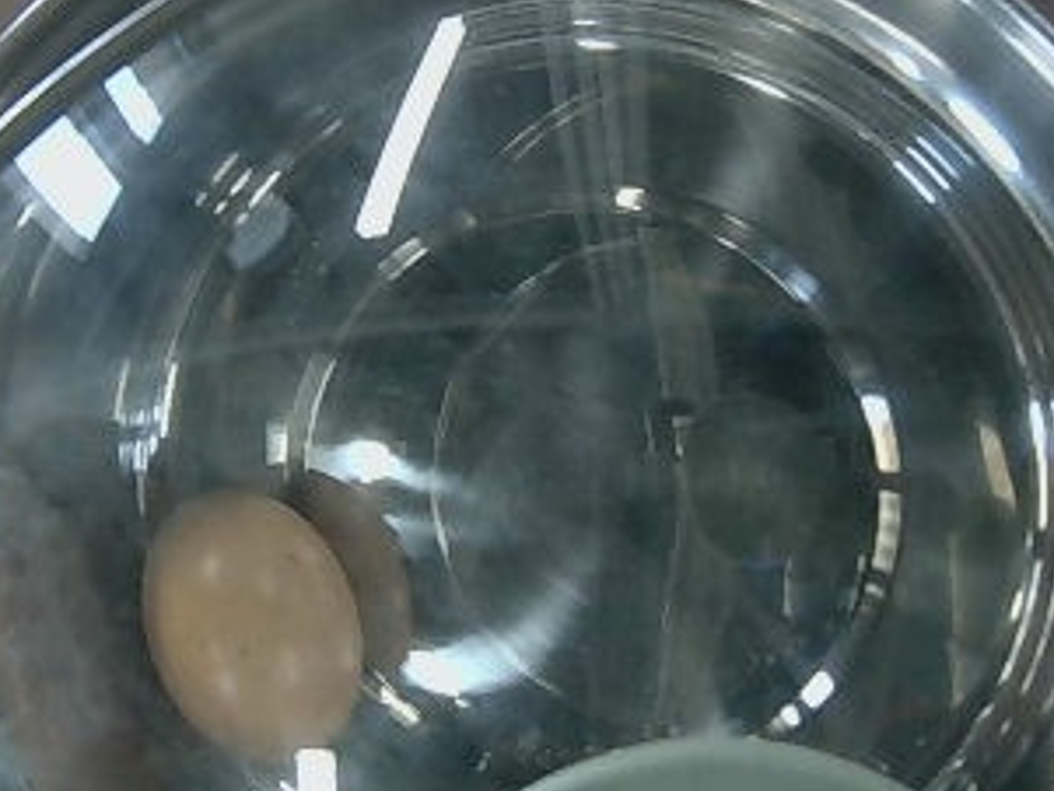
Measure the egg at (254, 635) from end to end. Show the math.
Physical span: about 4.8 cm
Edges: (215, 495), (289, 755)
Apparent span = sqrt((289 - 215)^2 + (755 - 495)^2) = 270 px
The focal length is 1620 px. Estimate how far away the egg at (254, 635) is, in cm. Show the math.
Depth = focal length * physical span / apparent span = 1620 * 4.8 / 270 = 28.8 cm
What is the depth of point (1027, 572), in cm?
28.1
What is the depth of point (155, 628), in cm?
26.0
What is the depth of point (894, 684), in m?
0.298
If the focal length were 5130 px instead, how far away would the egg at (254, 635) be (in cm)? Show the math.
Depth = focal length * physical span / apparent span = 5130 * 4.8 / 270 = 91.2 cm
